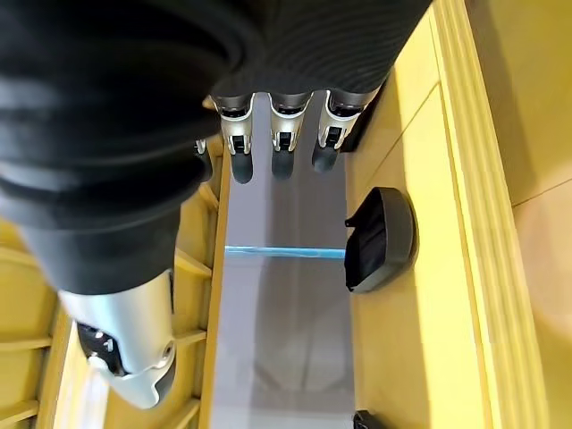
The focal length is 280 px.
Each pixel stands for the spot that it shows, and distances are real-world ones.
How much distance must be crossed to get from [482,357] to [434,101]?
24.1 centimetres

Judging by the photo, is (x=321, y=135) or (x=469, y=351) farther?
(x=469, y=351)

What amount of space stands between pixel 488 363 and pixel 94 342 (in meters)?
0.26

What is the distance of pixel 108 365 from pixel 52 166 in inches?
2.24

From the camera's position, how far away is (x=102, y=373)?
80mm

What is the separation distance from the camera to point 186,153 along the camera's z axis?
62mm

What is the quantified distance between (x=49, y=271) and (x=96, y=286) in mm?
10

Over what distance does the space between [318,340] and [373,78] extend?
0.95 m

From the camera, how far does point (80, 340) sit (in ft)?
0.24

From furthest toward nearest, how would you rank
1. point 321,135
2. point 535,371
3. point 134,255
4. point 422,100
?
1. point 422,100
2. point 535,371
3. point 321,135
4. point 134,255

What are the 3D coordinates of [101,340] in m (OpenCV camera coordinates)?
(-0.044, 0.029, 0.074)

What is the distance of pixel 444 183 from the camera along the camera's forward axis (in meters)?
0.27

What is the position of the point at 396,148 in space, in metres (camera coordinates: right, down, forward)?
(0.171, -0.110, 0.394)

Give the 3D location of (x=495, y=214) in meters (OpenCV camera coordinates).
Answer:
(0.188, -0.012, 0.241)

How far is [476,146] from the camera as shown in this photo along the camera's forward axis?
26.0 cm

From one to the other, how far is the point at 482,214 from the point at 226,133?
0.22 metres

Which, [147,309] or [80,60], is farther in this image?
[147,309]

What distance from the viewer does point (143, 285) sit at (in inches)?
2.77

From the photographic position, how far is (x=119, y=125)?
4.8 centimetres

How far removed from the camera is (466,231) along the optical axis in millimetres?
242

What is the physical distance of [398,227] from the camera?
341 mm

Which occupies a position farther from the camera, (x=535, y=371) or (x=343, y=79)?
(x=535, y=371)

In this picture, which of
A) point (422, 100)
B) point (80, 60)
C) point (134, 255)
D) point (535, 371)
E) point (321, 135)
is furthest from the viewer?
point (422, 100)
